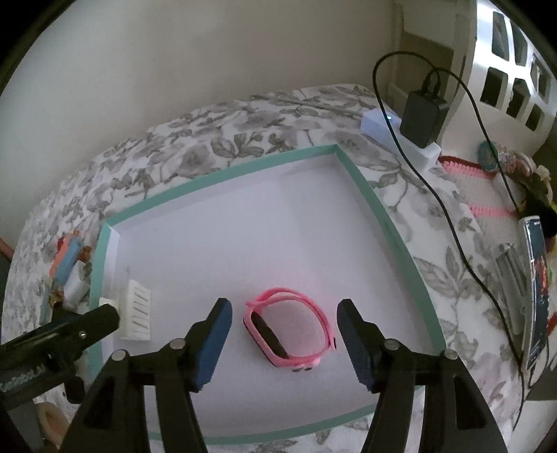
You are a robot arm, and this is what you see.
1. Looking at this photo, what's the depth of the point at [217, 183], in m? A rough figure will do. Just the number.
0.21
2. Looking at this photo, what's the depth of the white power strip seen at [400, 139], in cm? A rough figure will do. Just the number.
21
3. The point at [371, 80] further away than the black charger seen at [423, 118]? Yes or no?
yes
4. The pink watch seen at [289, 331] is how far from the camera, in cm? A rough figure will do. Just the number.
15
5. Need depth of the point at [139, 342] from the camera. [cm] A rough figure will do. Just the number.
15
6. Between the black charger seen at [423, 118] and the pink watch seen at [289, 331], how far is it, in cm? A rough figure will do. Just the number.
26
